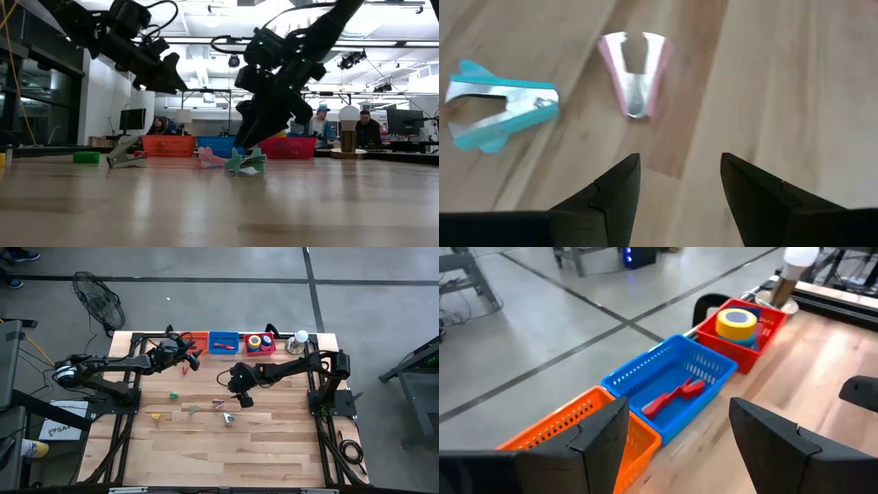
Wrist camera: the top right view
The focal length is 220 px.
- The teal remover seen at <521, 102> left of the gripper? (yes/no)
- Yes.
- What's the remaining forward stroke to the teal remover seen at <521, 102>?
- 3.4 centimeters.
